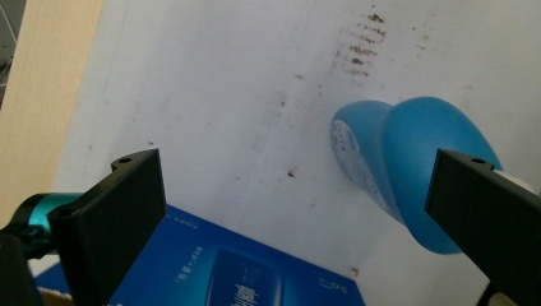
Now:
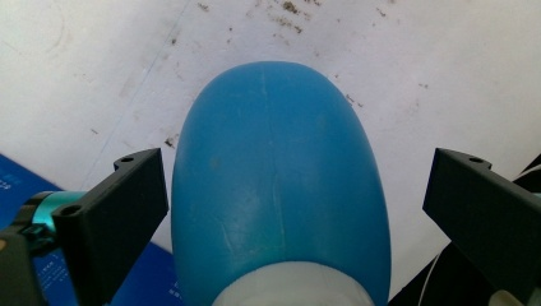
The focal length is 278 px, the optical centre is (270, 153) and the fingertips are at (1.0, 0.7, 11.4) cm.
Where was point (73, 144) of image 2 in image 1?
[224, 191]
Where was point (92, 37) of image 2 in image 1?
[230, 115]
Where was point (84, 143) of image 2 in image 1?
[232, 188]
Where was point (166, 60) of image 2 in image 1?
[280, 117]
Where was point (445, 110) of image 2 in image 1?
[491, 99]
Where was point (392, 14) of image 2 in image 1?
[429, 46]
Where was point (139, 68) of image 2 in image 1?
[263, 127]
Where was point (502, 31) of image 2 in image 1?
[515, 34]
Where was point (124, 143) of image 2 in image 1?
[259, 182]
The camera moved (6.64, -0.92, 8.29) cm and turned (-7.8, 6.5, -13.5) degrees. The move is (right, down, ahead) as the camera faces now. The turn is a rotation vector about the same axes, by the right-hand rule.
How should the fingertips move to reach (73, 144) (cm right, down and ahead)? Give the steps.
In image 1: (224, 191)
Lens distortion: small
Corrected for the turn = (224, 191) rotated by (7.8, -6.5, 13.5) degrees = (188, 138)
Disparity in x = 188 - 73 = 115 px
Pixels from centre = 188 - 270 = -82 px
Depth = (focal length * move right - pixels from centre * move ahead) / disparity = (278 * 6.64 - (-82) * 8.29) / 115 = (1845.92 - (-679.78)) / 115 = 2525.7 / 115 = 22.0 cm
Right of the camera ~ -15.8 cm
Down from the camera ~ -0.7 cm
From the fingertips = (right, down, depth) - fingertips = (-15.8, -0.7, 22.0) - (1.0, 0.7, 11.4) = (-16.8, -1.4, 10.6) cm
Between the fingers? no
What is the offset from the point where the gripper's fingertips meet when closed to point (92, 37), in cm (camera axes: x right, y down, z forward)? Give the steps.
In image 1: (230, 115)
Lens distortion: small
Corrected for the turn = (230, 115) rotated by (7.8, -6.5, 13.5) degrees = (211, 62)
Disparity in x = 211 - 92 = 119 px
Pixels from centre = 211 - 270 = -59 px
Depth = (focal length * move right - pixels from centre * move ahead) / disparity = (278 * 6.64 - (-59) * 8.29) / 119 = (1845.92 - (-489.11)) / 119 = 2335.03 / 119 = 19.6 cm
Right of the camera ~ -12.7 cm
Down from the camera ~ -8.3 cm
From the fingertips = (right, down, depth) - fingertips = (-12.7, -8.3, 19.6) - (1.0, 0.7, 11.4) = (-13.7, -9.0, 8.2) cm
Between the fingers? no
